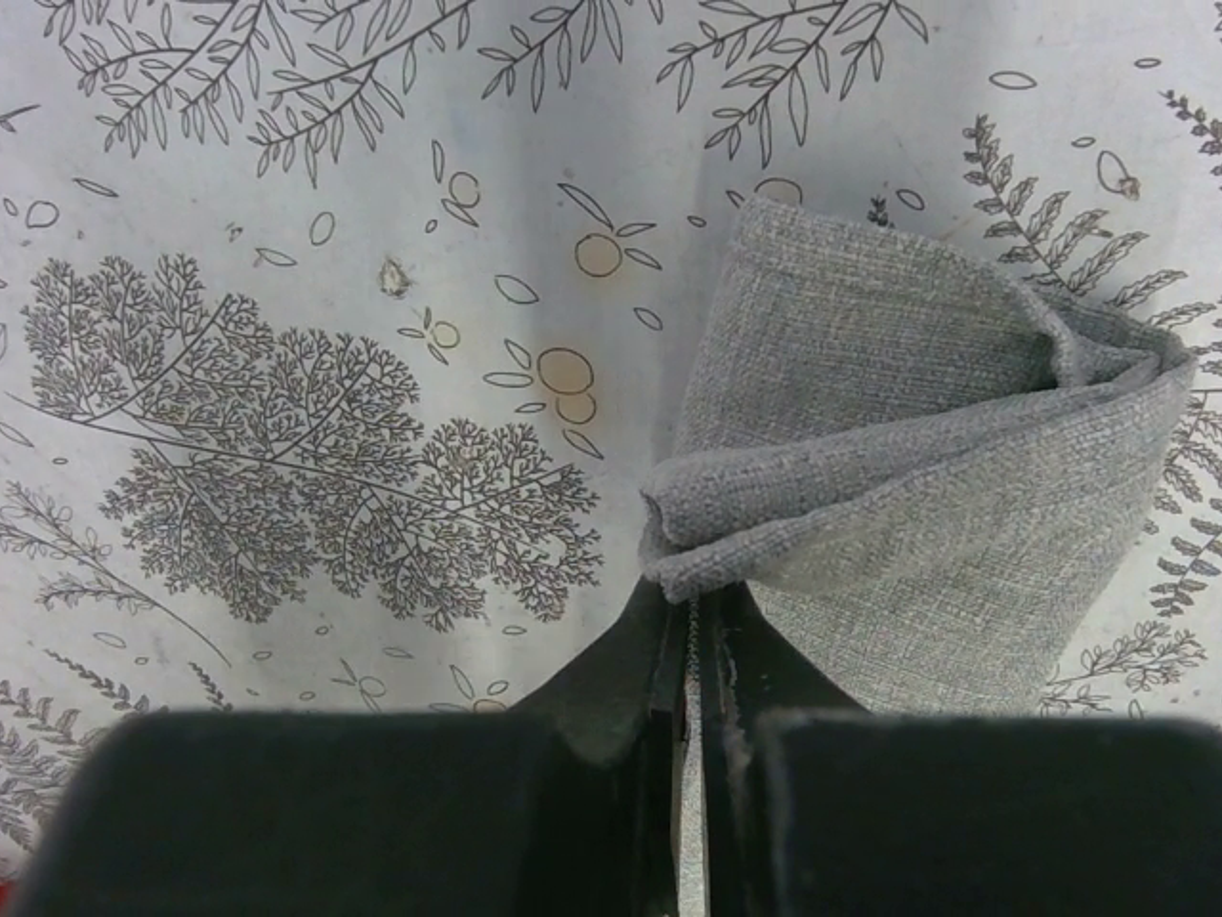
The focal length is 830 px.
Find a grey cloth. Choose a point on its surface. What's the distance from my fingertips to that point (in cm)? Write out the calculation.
Where the fingertips would meet: pixel (694, 570), depth ~ 14.9 cm
Grey cloth: pixel (930, 415), depth ~ 13.8 cm
Forward = object depth - fingertip depth = 13.8 - 14.9 = -1.1 cm
Right of the fingertips ~ 4.0 cm
Down from the fingertips ~ -2.7 cm
Straight-line distance = sqrt(forward**2 + right**2 + down**2) = sqrt((-1.1)**2 + 4.0**2 + (-2.7)**2) = 4.9 cm
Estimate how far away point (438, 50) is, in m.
0.138
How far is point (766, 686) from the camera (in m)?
0.084
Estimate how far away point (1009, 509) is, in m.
0.141
